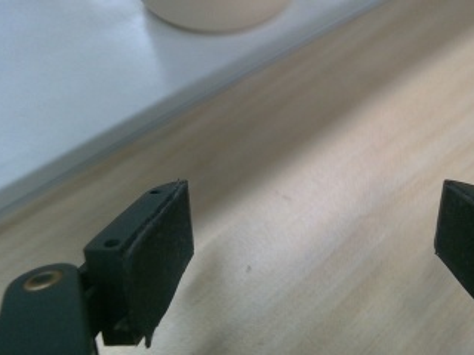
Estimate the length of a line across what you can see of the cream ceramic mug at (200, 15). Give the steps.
True size ≈ 5.8 cm
Edge pixels: (157, 15), (273, 15)
Size in pixels = 273 - 157 = 116 px
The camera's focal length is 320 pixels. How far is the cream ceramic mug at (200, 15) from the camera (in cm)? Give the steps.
Depth = focal length · true size / size in pixels = 320 · 5.8 / 116 = 16.0 cm
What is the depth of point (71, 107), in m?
0.13
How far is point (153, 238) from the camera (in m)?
0.07
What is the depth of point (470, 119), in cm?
15.6
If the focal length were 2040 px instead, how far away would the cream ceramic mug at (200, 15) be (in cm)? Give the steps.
Depth = focal length · true size / size in pixels = 2040 · 5.8 / 116 = 102.0 cm
